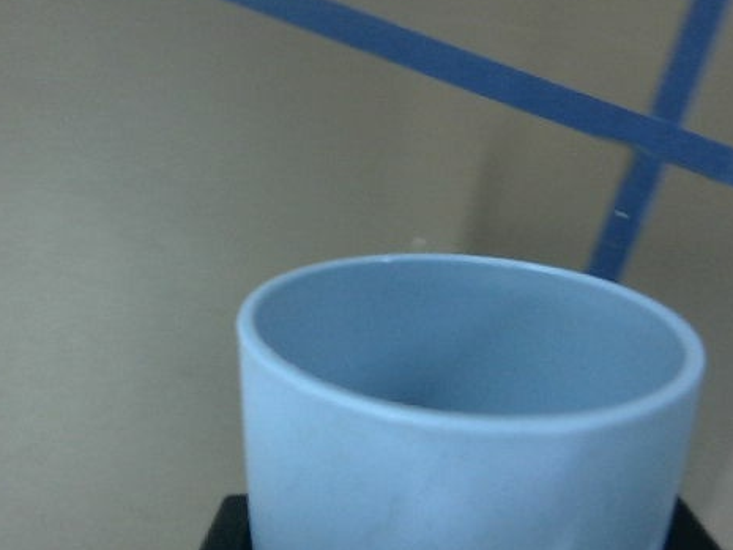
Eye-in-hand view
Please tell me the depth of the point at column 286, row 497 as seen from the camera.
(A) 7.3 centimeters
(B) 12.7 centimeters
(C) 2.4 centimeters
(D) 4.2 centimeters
B
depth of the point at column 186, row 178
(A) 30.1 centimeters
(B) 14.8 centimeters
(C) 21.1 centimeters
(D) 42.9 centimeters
C
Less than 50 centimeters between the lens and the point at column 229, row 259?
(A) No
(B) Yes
B
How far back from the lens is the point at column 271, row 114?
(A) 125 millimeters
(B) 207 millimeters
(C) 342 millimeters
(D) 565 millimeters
B
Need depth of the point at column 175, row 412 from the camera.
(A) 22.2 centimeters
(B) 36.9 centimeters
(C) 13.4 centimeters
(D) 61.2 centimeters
A
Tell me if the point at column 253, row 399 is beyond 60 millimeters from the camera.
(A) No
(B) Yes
B
